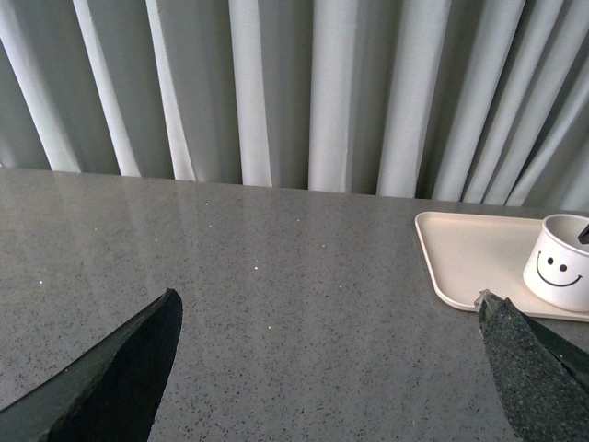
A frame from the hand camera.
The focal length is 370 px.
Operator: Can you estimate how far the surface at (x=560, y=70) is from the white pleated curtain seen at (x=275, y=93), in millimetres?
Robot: The distance is about 422 mm.
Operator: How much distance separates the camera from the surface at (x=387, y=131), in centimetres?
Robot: Looks like 63.3 cm.
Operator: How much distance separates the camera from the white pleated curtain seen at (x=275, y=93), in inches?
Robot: It's 23.9 in away.
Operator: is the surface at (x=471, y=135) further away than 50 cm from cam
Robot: yes
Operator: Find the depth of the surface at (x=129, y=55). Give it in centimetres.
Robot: Depth: 61.2 cm.
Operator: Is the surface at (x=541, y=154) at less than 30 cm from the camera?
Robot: no
